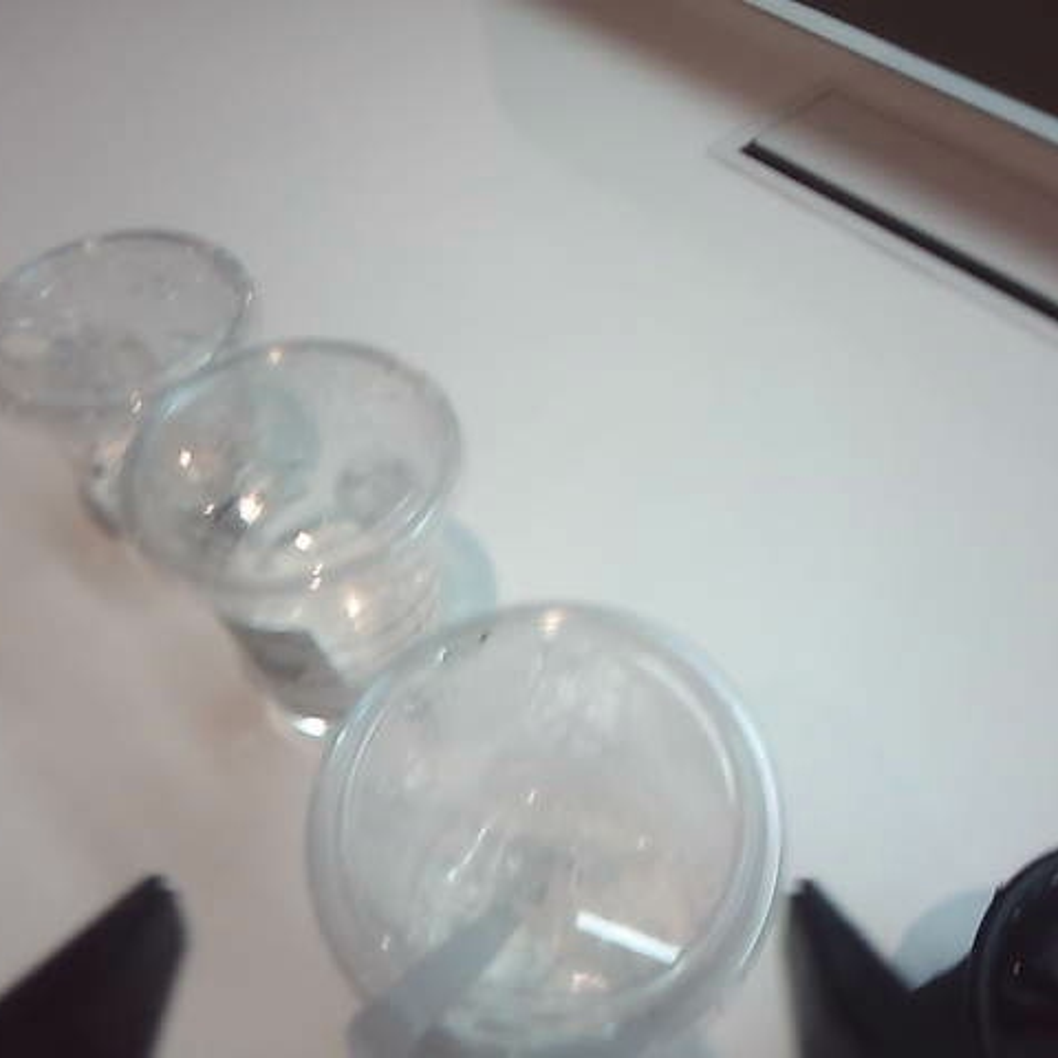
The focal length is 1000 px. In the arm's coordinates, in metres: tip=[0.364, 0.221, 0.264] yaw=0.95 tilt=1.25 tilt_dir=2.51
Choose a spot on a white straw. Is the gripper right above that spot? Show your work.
White straw: at (439, 984)
Where the gripper would land: below the image
Error right in the image ≈ -0.013 m
Error up in the image ≈ 0.019 m
Image right, in the arm's axes = (cos(yaw), sin(yaw)) = (cos(0.95), sin(0.95)) = (0.582, 0.813)
Image up, in the arm's axes = (-sin(yaw), cos(yaw)) = (-0.813, 0.582)
Move = error right × image right + error up × image up = -0.013 × (0.582, 0.813) + 0.019 × (-0.813, 0.582) = (-0.023, 0.000) m
New position = tip + move = (0.364, 0.221) + (-0.023, 0.000) = (0.341, 0.221) m
Distance to move = √((-0.023)² + 0.000²) = 0.023 m
Lined up (within 0.02 m)? 0.023 ≥ 0.02, so no
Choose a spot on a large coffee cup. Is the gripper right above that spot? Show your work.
Large coffee cup: at (547, 818)
Where the gripper would land: below the image
Error right in the image ≈ 0.005 m
Error up in the image ≈ 0.048 m
Image right, in the arm's axes = (cos(yaw), sin(yaw)) = (cos(0.95), sin(0.95)) = (0.582, 0.813)
Image up, in the arm's axes = (-sin(yaw), cos(yaw)) = (-0.813, 0.582)
Move = error right × image right + error up × image up = 0.005 × (0.582, 0.813) + 0.048 × (-0.813, 0.582) = (-0.036, 0.032) m
New position = tip + move = (0.364, 0.221) + (-0.036, 0.032) = (0.328, 0.253) m
Distance to move = √((-0.036)² + 0.032²) = 0.048 m
Lined up (within 0.02 m)? 0.048 ≥ 0.02, so no
